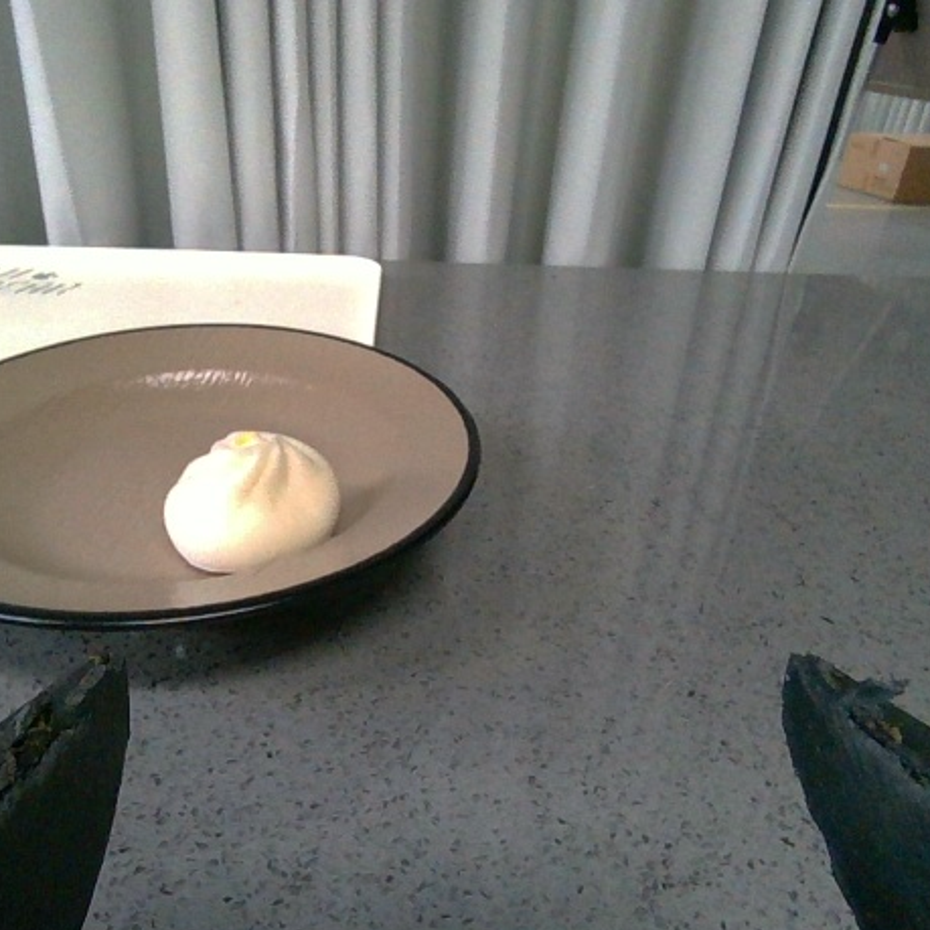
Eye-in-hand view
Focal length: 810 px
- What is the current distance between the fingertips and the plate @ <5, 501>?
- 0.248 metres
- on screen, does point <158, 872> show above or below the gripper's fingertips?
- below
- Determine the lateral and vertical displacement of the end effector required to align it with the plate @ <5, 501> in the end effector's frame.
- 0.146 metres left, then 0.082 metres down
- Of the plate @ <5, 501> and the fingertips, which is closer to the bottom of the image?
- the fingertips
